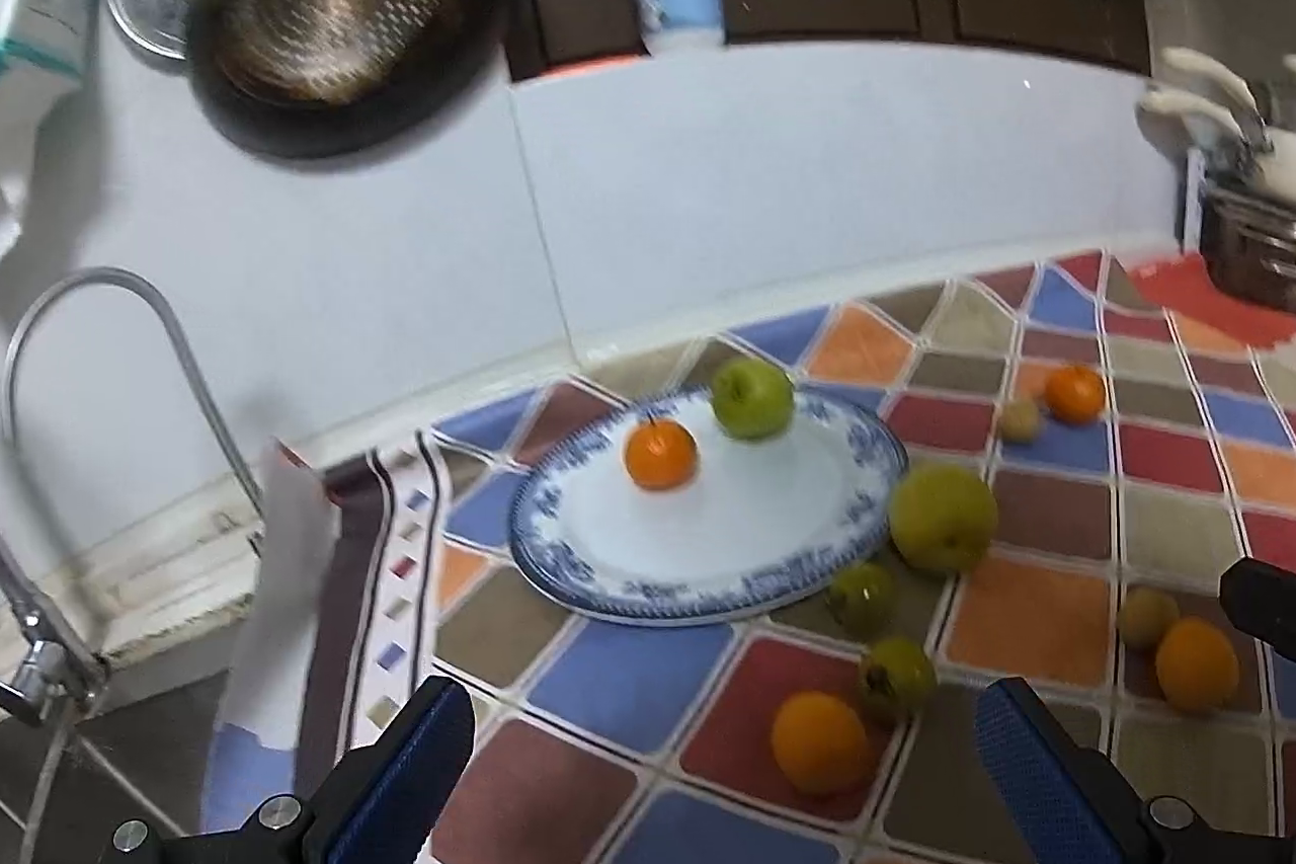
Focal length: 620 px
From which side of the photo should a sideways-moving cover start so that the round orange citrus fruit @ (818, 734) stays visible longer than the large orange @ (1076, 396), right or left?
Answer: right
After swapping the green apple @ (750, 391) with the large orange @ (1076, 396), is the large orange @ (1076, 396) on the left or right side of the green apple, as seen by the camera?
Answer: left
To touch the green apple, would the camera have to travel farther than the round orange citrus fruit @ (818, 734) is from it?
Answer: yes
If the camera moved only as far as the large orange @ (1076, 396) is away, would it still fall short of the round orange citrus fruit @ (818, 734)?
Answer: no
